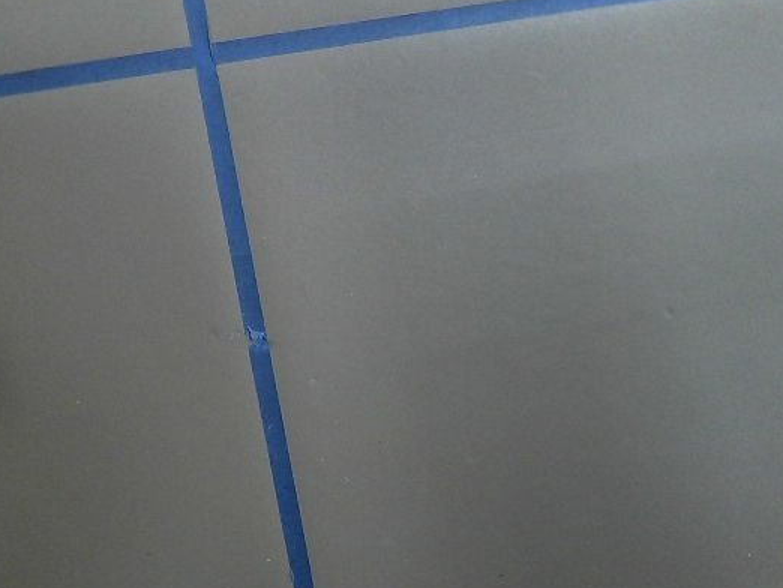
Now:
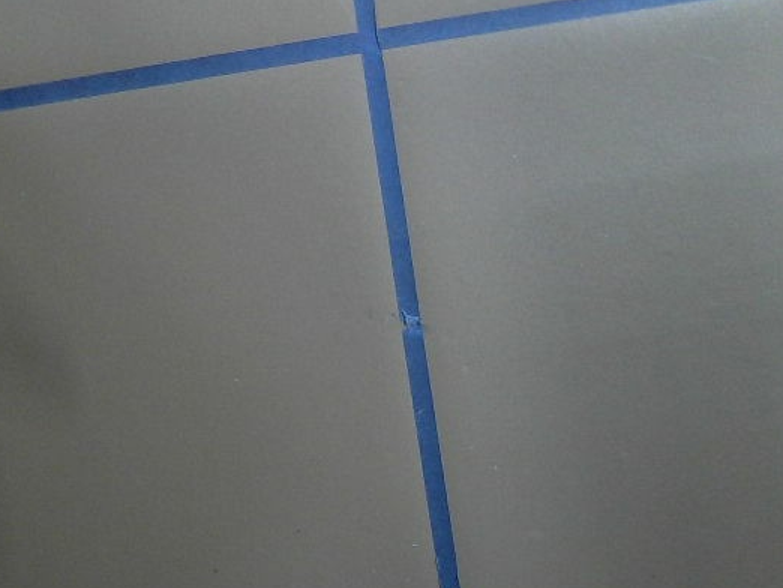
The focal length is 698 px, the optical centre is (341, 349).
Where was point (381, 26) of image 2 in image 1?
[215, 40]
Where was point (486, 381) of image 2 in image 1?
[334, 394]
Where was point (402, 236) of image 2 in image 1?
[245, 252]
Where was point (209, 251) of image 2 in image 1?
[44, 271]
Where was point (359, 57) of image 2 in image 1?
[193, 72]
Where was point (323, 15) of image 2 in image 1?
[154, 29]
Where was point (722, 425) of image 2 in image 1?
[560, 427]
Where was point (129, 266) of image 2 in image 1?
out of view
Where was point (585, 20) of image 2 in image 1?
[418, 36]
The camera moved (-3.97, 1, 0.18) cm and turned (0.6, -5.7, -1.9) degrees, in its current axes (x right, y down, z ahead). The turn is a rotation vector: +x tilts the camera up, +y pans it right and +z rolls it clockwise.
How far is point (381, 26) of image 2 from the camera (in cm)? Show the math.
In image 1: (215, 40)
Lens distortion: small
With the camera's turn undone = (215, 40) rotated by (-0.6, 5.7, 1.9) degrees = (296, 50)
Disparity in x = 296 - 381 = -85 px
Pixels from centre = 296 - 341 = -45 px
Depth = (focal length · move right - pixels from centre · move ahead) / disparity = (698 · (-3.97) - (-45) · 0.18) / (-85) = (-2771.06 - (-8.1)) / (-85) = -2762.96 / (-85) = 32.5 cm
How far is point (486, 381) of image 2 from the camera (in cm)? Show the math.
In image 1: (334, 394)
Lens distortion: small
With the camera's turn undone = (334, 394) rotated by (-0.6, 5.7, 1.9) degrees = (402, 402)
Disparity in x = 402 - 486 = -84 px
Pixels from centre = 402 - 341 = 61 px
Depth = (focal length · move right - pixels from centre · move ahead) / disparity = (698 · (-3.97) - 61 · 0.18) / (-84) = (-2771.06 - 10.98) / (-84) = -2782.04 / (-84) = 33.1 cm
